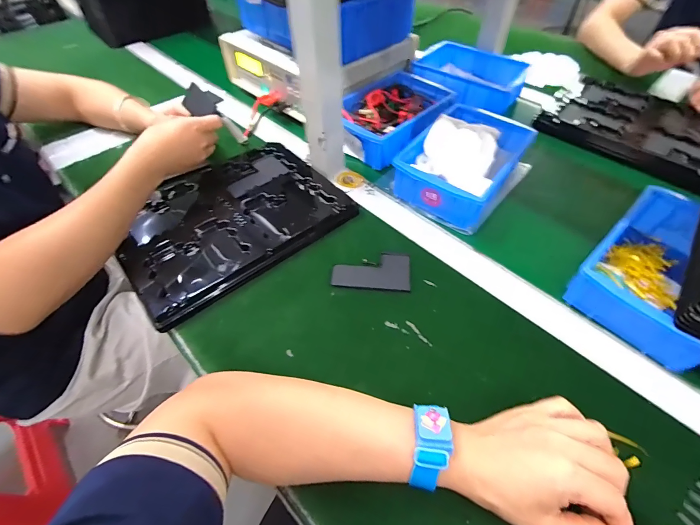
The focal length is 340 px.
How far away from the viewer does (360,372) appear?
1.150 feet

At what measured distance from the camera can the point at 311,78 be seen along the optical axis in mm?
412

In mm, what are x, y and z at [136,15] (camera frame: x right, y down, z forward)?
(-511, -593, 805)

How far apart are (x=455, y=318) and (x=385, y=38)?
1.609 ft

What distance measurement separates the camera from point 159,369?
0.633 metres

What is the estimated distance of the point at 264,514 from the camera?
19.69 inches

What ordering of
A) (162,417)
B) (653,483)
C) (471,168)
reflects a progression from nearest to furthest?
(162,417) → (653,483) → (471,168)

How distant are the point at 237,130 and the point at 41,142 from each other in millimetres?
346

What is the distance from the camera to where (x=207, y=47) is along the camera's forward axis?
1019 mm

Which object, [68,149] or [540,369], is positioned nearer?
[540,369]

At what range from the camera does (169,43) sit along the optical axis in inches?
35.95

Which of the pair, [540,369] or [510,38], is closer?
[540,369]

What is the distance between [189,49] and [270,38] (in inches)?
21.25

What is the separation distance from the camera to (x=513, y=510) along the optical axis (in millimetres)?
237

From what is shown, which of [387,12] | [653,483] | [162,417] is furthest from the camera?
[387,12]

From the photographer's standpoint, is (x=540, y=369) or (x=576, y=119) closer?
(x=540, y=369)

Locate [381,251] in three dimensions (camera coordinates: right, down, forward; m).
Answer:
(0.042, -0.014, 0.440)

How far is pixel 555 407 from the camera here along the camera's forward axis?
10.84 inches

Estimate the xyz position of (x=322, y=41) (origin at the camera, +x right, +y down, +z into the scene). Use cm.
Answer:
(-3.1, -25.0, 38.1)

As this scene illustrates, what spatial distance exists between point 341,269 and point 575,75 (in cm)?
70.1

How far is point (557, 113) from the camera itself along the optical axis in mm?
599

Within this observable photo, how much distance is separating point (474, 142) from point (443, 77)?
9.11 inches

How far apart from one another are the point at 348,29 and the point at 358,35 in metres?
0.024
